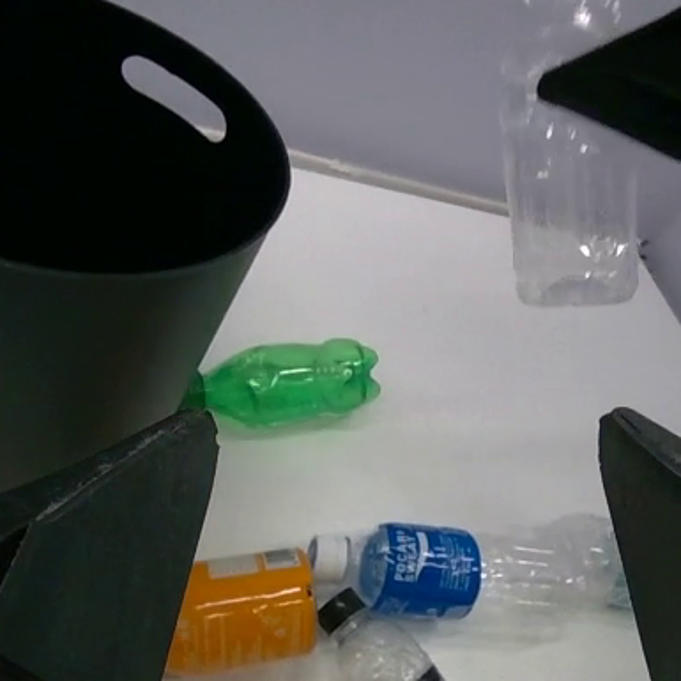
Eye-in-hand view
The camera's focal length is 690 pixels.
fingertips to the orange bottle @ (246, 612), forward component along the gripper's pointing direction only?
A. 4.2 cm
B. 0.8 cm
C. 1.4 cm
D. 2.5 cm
A.
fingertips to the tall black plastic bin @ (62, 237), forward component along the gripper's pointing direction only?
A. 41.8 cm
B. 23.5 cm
B.
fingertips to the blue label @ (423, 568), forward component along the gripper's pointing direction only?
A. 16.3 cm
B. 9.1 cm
B.
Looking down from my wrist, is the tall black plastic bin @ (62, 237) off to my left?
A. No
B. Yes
B.
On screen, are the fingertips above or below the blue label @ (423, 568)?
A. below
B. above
B.
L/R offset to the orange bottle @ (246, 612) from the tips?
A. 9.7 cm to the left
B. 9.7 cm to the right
A.
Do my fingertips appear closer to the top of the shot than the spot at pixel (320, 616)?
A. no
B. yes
B.
